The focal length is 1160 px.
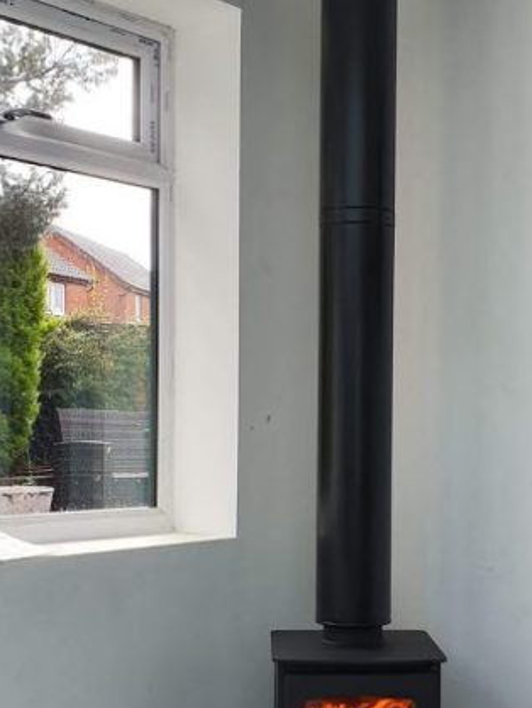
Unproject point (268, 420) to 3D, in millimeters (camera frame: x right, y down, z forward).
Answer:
(8, 183, 3157)

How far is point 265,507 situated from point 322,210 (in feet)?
2.74

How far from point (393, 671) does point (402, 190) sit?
138cm

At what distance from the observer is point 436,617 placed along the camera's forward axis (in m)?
3.10

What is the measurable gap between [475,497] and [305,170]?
1.02 meters

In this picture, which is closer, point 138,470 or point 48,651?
point 48,651

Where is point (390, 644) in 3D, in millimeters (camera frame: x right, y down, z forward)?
(291, 680, 2667)

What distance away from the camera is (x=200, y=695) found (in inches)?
115

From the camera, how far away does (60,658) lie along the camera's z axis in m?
2.62

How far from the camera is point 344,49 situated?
2.78m

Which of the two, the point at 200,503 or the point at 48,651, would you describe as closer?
the point at 48,651

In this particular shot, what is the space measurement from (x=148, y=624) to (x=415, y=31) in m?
1.77

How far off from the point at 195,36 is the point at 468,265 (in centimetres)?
96

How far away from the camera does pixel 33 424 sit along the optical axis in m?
2.88

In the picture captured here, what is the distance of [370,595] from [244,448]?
0.60m

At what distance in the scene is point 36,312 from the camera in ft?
9.49

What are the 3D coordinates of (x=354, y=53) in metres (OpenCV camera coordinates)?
(0.21, -0.69, 2.77)

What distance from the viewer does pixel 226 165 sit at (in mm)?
3145

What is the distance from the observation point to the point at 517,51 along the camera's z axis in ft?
9.98

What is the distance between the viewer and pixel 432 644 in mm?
2659
